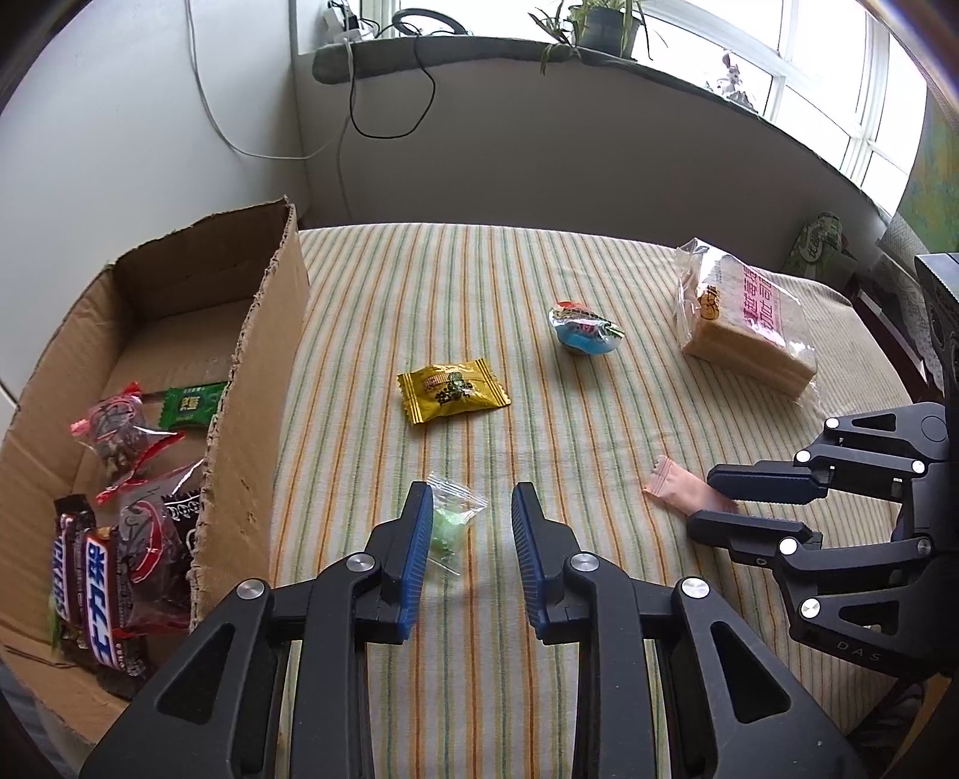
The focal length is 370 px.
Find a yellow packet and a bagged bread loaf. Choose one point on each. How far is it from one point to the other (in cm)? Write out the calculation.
Yellow packet: pixel (434, 390), depth ≈ 15.9 cm
Bagged bread loaf: pixel (741, 323), depth ≈ 17.1 cm
Offset across the image ≈ 17.9 cm
Depth offset = 17.1 - 15.9 = 1.2 cm
Distance = sqrt(offset across the image^2 + depth offset^2) = sqrt(17.9^2 + 1.2^2) = 17.9 cm
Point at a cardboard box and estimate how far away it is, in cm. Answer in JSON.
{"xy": [208, 301], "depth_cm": 19.9}
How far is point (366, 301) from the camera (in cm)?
21.0
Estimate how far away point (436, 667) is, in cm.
9.7
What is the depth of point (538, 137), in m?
0.50
